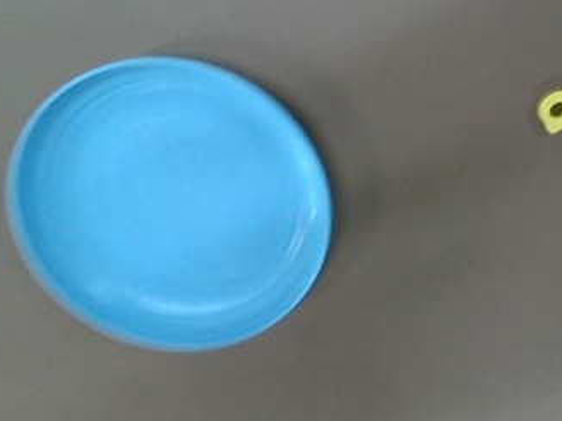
the plate at (168,202) depth value:
45 centimeters
the spot at pixel (47,89) depth value:
44 centimeters
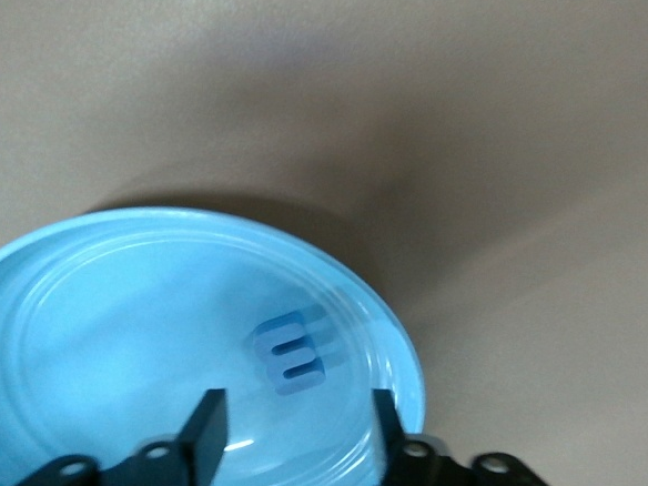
the spot at pixel (584,198) depth value:
17 centimeters
the blue plate at (88,309) depth value:
17 centimeters
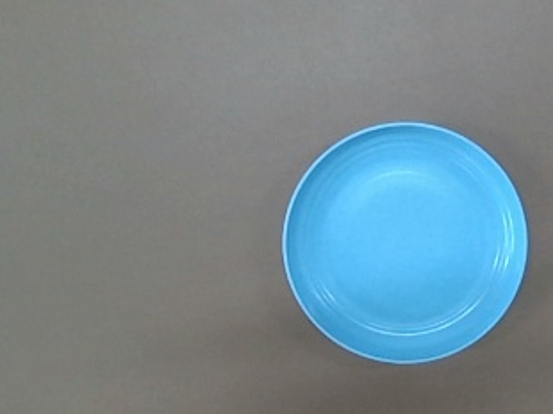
the blue plate at (405,243) depth value:
56 centimeters
the spot at pixel (57,411) depth value:
63 centimeters
